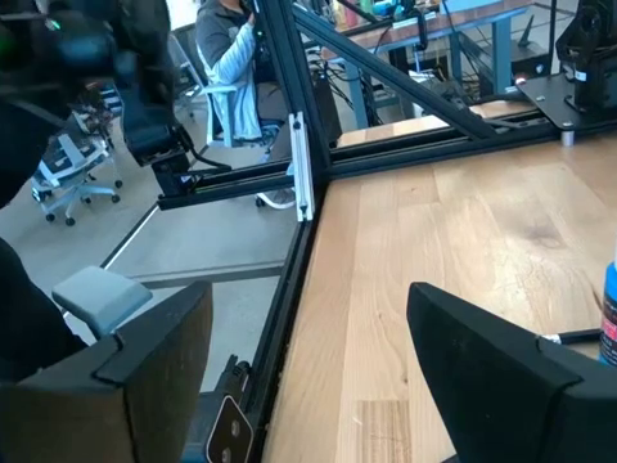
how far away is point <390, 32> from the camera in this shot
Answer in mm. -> Roughly 1620 mm.
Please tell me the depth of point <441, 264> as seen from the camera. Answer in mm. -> Maybe 398 mm.
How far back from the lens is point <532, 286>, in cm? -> Estimated at 34.7 cm.
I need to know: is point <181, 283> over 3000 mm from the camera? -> no
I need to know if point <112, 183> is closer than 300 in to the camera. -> yes
